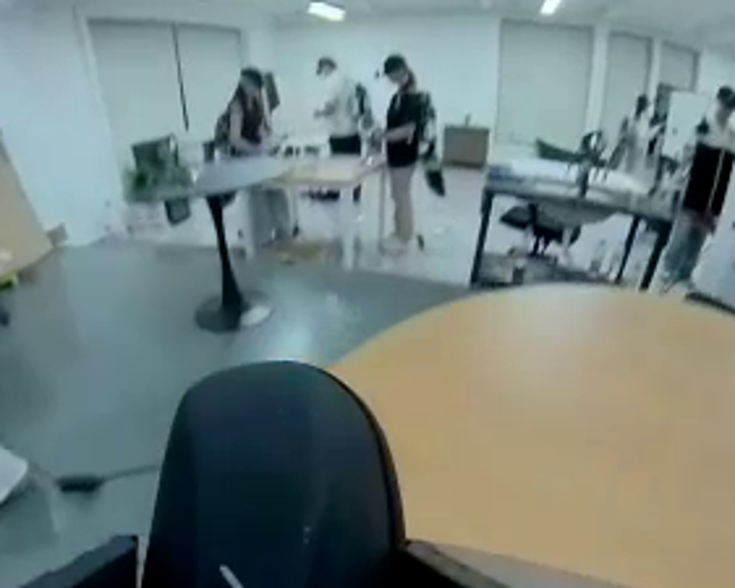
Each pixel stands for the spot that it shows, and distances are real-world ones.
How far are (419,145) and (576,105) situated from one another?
346.3cm

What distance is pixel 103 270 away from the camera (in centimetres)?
258.6

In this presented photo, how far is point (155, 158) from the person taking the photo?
400.3cm

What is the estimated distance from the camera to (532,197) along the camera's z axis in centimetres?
210.0

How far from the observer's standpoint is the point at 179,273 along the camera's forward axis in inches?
100.32

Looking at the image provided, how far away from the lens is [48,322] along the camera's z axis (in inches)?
75.20

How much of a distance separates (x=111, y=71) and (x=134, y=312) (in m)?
3.02

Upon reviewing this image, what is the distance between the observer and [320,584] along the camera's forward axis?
0.250 ft

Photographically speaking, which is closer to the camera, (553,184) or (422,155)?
(553,184)

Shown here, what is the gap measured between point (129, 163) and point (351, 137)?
7.933 ft

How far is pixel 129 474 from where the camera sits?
1106 mm

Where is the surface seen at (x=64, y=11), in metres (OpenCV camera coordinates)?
(-2.623, -2.783, 2.639)

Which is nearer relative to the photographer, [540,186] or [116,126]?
[540,186]

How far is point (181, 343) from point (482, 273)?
1.77m

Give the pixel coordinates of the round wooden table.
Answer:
(623, 437)

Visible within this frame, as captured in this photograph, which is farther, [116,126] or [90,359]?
[116,126]

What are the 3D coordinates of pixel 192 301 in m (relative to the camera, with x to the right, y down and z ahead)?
(-1.032, 0.031, 2.187)

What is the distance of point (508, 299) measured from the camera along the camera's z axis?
1.859ft
